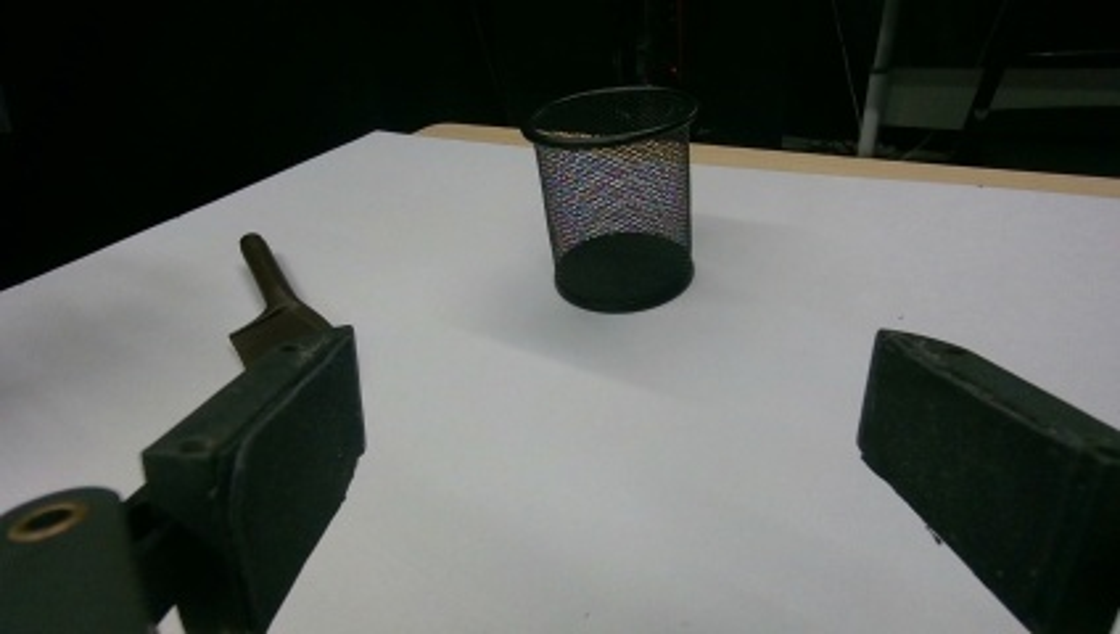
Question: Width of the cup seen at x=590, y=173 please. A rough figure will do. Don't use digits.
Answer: eight centimetres

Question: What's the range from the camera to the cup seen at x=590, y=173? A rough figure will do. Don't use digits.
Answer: twenty-seven centimetres

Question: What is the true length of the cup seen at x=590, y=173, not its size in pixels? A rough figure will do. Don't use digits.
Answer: thirteen centimetres

